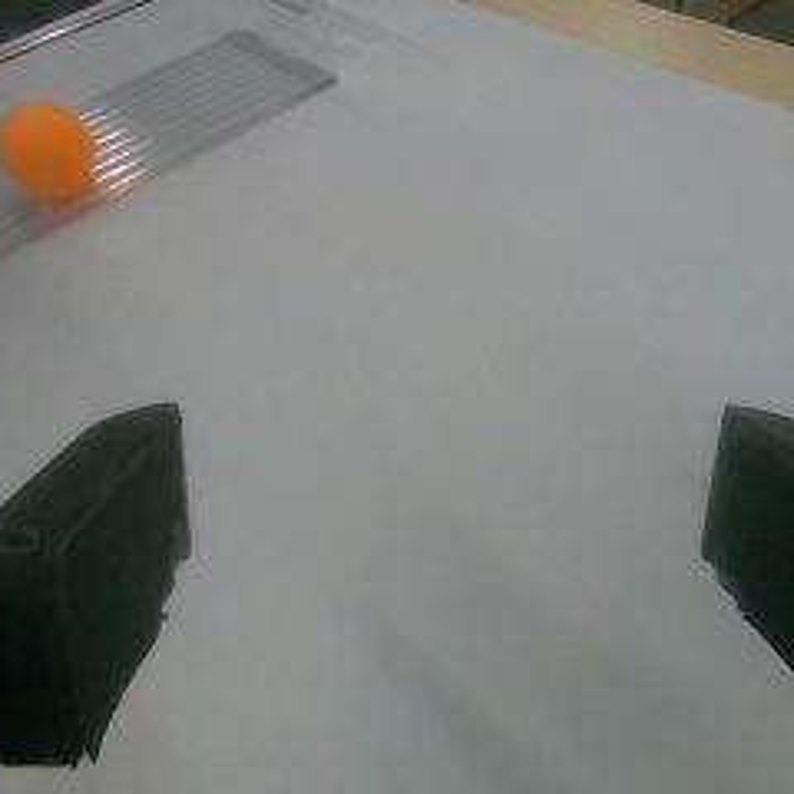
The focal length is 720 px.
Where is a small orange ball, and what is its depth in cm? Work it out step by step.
Pixel: (44, 150)
Edges: (13, 181), (78, 116)
Apparent size = √((78 − 13)² + (181 − 116)²) = 92 px
True size ≈ 4.0 cm
Depth = focal length × true size ÷ apparent size = 720 × 4.0 ÷ 92 = 31.3 cm
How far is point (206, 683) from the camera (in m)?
0.19
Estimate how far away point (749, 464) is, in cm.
8.6
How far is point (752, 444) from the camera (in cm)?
8.6
